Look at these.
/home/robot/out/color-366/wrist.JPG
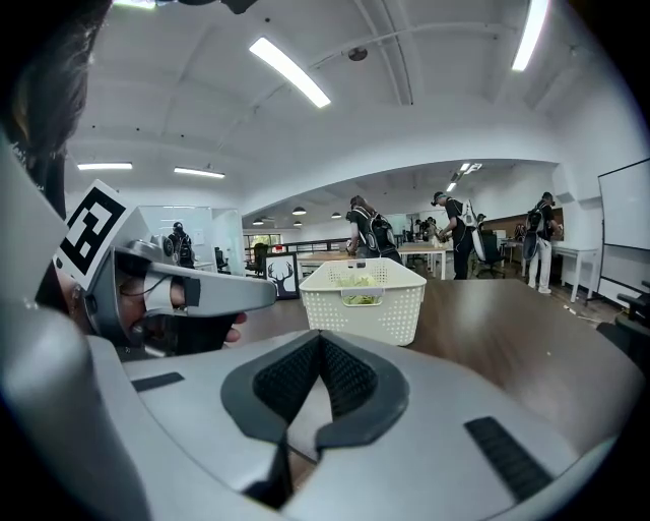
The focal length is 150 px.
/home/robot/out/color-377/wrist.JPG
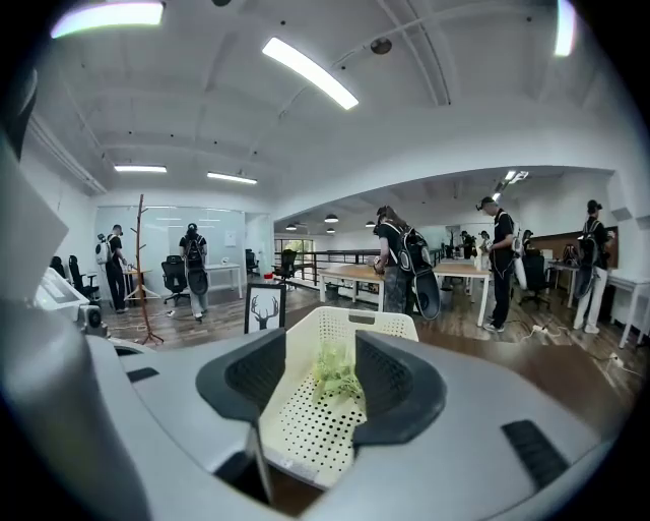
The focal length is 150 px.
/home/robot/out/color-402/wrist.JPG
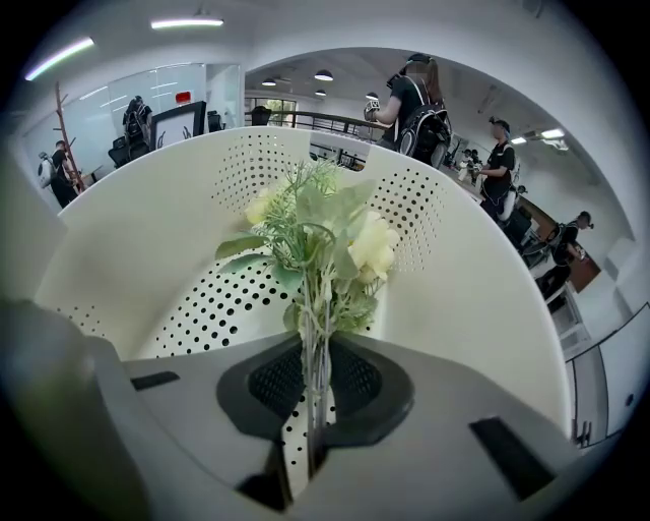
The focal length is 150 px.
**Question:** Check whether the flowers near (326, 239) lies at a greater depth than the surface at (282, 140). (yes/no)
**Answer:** No

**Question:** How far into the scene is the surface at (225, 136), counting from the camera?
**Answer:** Approx. 13 cm

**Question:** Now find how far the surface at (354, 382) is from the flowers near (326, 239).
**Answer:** Approx. 9 cm

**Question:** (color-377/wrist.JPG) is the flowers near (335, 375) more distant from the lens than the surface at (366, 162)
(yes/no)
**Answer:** No

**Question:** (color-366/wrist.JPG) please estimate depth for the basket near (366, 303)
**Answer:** Approx. 27 cm

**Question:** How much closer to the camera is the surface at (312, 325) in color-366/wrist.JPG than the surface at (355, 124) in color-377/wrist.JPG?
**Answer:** 218 cm

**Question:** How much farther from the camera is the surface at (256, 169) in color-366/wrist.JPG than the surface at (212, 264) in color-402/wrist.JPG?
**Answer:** 395 cm

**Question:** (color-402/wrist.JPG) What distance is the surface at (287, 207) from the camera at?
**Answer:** Approx. 12 cm

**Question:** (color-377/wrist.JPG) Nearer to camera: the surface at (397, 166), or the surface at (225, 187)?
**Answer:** The surface at (397, 166)

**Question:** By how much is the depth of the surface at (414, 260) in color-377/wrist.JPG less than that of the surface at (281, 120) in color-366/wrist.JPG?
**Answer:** 136 cm

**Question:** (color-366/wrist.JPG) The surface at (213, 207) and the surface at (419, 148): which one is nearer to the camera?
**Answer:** The surface at (419, 148)

